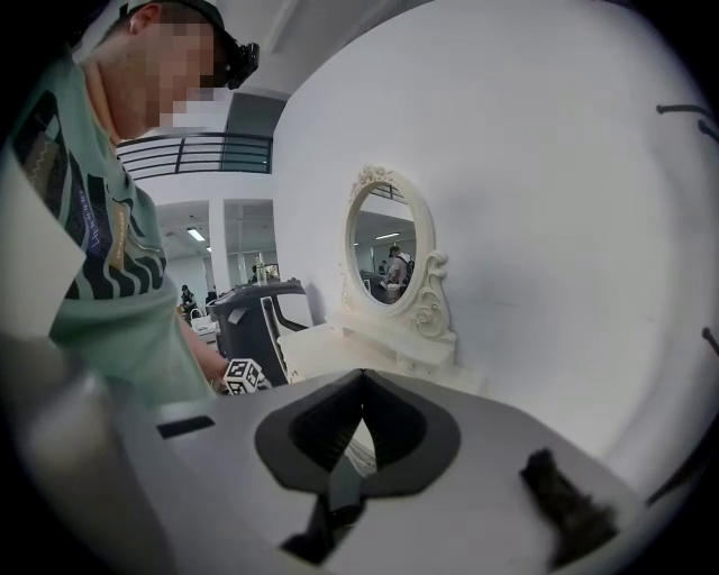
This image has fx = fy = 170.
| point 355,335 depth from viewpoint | 90.1 cm |
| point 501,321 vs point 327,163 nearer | Point 501,321 |
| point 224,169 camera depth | 192.6 cm |
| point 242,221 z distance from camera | 291.3 cm |
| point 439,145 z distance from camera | 47.8 cm |
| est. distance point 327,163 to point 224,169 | 237.8 cm |
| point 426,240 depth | 57.1 cm |
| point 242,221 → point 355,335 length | 352.5 cm |
